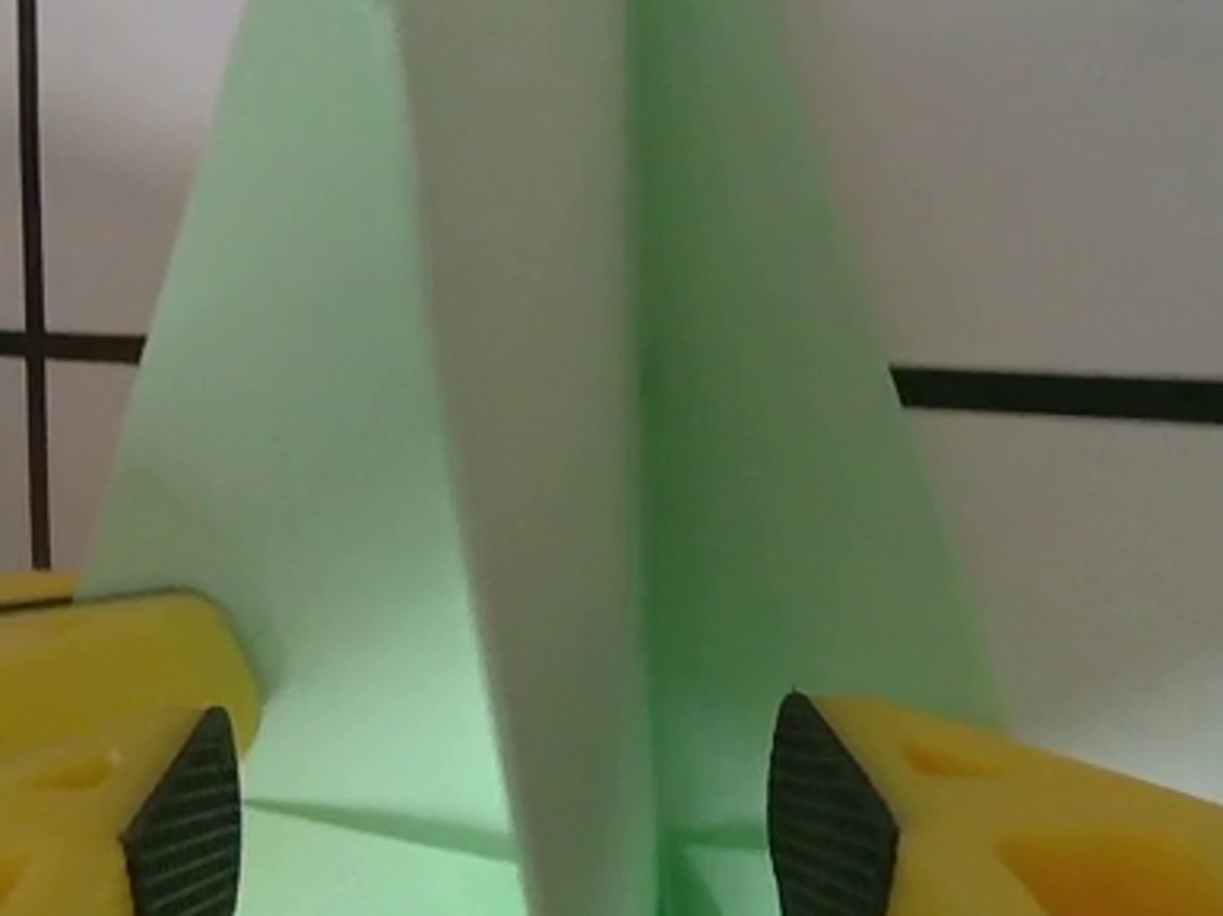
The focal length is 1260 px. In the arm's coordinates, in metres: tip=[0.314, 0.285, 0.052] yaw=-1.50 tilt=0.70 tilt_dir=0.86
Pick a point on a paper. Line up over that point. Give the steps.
Paper: at (600, 496)
Spot straight below the gripper: (698, 644)
Gap right in the picture ≈ -0.007 m
Gap up in the picture ≈ 0.016 m
Picture right, in the arm's axes = (cos(yaw), sin(yaw)) = (cos(-1.50), sin(-1.50)) = (0.071, -0.997)
Picture up, in the arm's axes = (-sin(yaw), cos(yaw)) = (0.997, 0.071)
Move = gap right · picture right + gap up · picture up = -0.007 · (0.071, -0.997) + 0.016 · (0.997, 0.071) = (0.015, 0.008) m
Target = tip + move = (0.314, 0.285) + (0.015, 0.008) = (0.329, 0.293) m
Length of the move = √(0.015² + 0.008²) = 0.017 m
Lined up already (within 0.02 m)? 0.017 < 0.02, so yes
